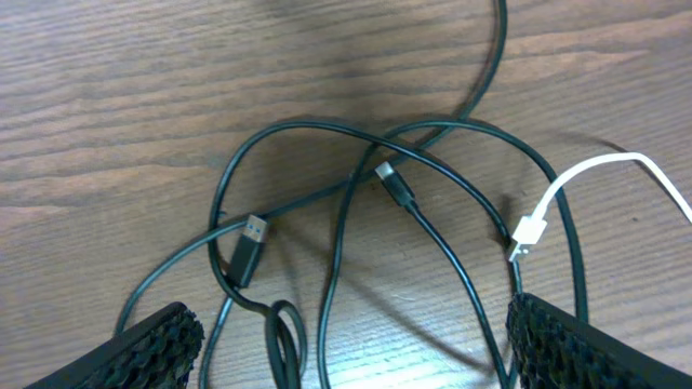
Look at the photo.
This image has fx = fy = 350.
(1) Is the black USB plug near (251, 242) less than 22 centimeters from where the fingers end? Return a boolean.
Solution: true
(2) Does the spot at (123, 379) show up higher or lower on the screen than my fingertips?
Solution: lower
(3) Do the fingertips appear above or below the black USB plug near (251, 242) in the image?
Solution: below
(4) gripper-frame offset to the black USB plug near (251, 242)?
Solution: left by 5.2 centimeters; down by 3.5 centimeters; forward by 8.9 centimeters
